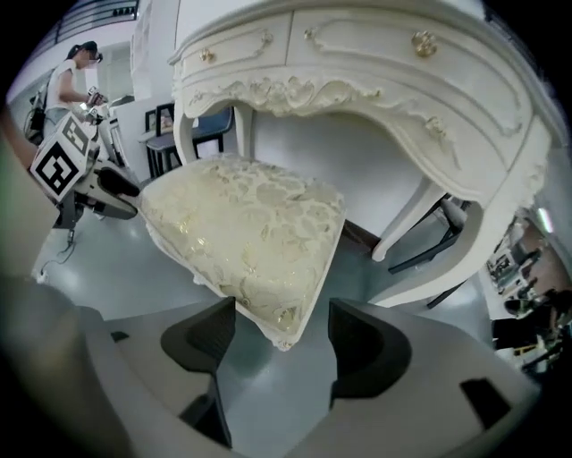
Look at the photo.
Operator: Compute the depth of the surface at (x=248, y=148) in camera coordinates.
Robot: 71.7 cm
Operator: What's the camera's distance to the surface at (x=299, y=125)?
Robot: 56.9 cm
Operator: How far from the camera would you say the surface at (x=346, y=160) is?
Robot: 54.9 cm
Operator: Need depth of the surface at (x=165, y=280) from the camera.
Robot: 38.2 cm
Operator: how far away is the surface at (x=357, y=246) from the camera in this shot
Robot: 59.3 cm
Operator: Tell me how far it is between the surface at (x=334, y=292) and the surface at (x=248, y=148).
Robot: 86.3 cm
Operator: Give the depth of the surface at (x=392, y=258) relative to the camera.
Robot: 56.1 cm
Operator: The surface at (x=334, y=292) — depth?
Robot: 44.3 cm
